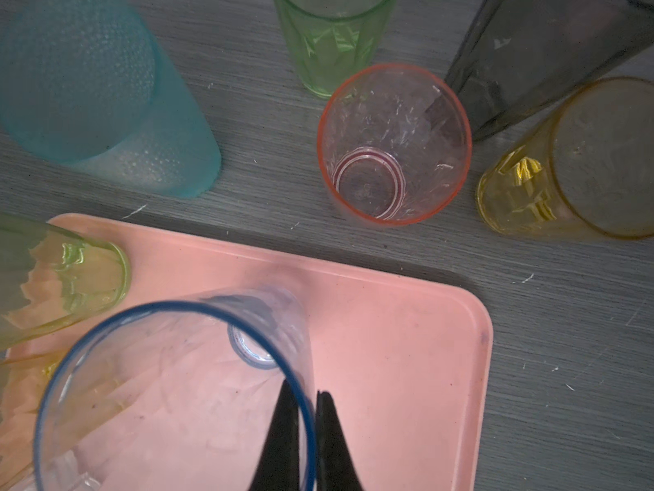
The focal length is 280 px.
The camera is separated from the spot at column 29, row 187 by 23.3 centimetres.
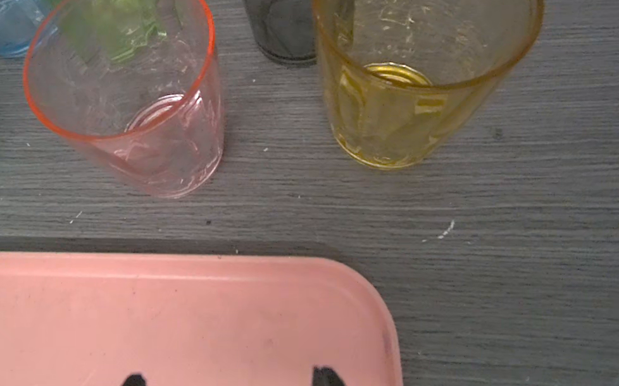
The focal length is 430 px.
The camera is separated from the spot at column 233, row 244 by 22.8 centimetres.
